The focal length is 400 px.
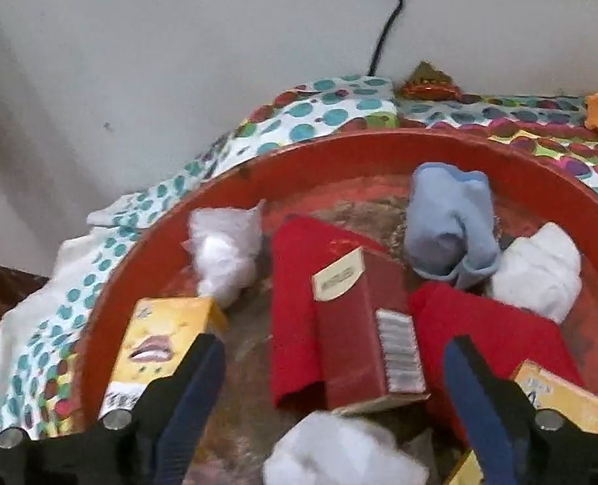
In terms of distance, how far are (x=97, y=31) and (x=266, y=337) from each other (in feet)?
1.712

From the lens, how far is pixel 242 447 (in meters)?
0.180

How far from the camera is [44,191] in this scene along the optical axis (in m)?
0.813

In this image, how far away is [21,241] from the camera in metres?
1.069

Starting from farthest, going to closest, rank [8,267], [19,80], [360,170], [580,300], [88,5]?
[8,267] > [19,80] > [88,5] > [360,170] > [580,300]

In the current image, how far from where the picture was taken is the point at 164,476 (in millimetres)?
69

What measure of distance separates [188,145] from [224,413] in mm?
471

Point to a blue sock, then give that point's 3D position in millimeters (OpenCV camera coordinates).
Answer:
(446,225), at (72, -8, 187)

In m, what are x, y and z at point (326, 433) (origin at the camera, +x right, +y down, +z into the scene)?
(0.009, 0.069, 0.133)

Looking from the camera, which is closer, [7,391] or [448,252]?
[448,252]

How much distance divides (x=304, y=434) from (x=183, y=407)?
6.7 centimetres

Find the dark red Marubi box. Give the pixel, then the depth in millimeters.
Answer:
(365, 335), 141 millimeters

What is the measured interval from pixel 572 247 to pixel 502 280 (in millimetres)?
51

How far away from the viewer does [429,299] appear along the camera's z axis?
161mm

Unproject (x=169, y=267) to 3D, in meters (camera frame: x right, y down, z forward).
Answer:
(-0.093, 0.018, 0.276)

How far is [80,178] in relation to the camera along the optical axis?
72.7 cm

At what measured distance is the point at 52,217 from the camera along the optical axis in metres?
0.882

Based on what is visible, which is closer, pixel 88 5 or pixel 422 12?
pixel 422 12

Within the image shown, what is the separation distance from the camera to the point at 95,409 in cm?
18.0
